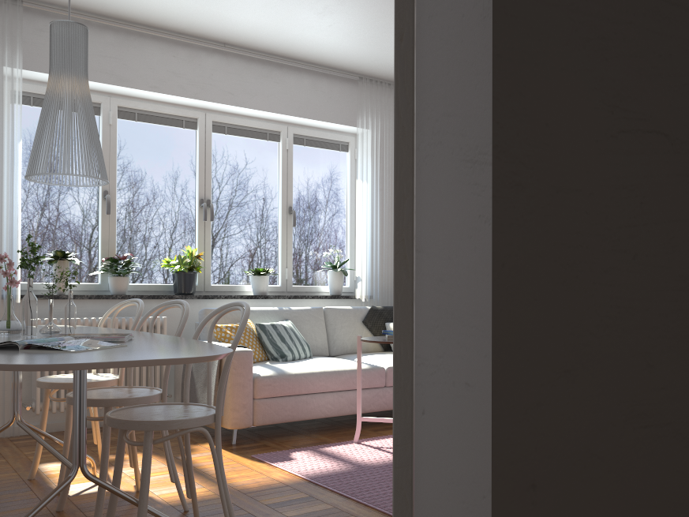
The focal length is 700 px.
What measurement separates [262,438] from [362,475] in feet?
3.82

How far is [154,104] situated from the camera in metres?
5.52

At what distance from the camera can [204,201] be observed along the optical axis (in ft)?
18.8

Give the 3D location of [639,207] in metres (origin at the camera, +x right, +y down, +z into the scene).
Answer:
(0.30, -0.05, 0.71)

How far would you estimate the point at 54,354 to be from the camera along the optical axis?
6.63ft

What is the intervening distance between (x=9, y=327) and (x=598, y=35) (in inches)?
112

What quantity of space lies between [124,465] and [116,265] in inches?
67.2

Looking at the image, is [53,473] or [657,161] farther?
[53,473]

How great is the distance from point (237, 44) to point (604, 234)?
209 inches

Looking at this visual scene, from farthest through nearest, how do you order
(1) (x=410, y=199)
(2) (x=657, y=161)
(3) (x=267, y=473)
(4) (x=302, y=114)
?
(4) (x=302, y=114) → (3) (x=267, y=473) → (2) (x=657, y=161) → (1) (x=410, y=199)

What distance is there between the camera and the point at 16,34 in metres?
4.72

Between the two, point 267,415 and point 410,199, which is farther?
point 267,415

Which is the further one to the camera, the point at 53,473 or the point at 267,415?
the point at 267,415

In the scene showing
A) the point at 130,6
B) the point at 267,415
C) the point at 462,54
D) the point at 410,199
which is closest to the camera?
the point at 462,54

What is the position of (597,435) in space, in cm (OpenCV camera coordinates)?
(24, 17, 66)

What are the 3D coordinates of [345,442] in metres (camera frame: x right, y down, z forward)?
(0.01, 1.16, 4.39)

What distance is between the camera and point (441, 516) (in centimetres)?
62

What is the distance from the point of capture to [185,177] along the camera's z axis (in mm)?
5682

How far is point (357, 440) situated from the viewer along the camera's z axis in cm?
437

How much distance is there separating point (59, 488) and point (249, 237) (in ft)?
12.6

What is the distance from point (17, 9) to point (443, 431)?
16.4ft

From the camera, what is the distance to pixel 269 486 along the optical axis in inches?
135

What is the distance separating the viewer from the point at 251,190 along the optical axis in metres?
6.01
